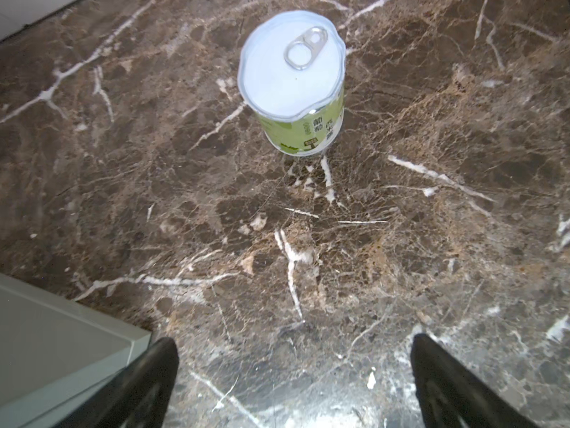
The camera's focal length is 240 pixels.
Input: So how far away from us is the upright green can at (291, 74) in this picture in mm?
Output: 160 mm
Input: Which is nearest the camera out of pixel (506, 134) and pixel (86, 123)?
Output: Pixel (506, 134)
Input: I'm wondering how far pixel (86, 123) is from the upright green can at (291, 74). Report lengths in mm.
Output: 244 mm
